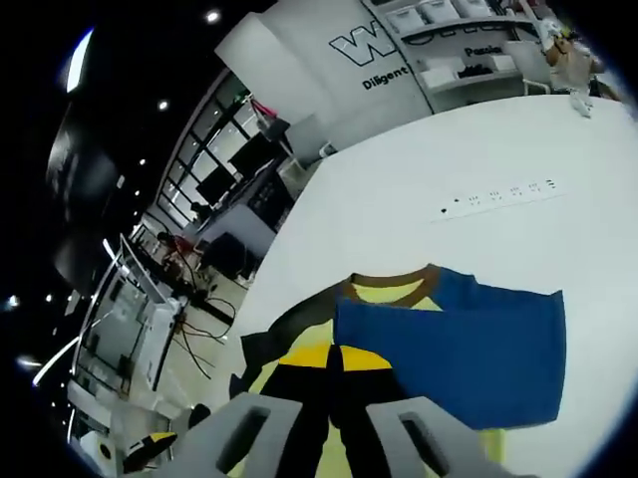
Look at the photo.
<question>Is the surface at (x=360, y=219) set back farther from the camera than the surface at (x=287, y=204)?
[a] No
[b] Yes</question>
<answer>a</answer>
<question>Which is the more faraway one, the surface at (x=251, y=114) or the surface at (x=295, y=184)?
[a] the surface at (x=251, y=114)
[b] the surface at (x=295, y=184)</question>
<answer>a</answer>
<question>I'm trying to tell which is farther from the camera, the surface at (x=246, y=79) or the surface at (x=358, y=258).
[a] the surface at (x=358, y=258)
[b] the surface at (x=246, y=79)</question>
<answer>b</answer>
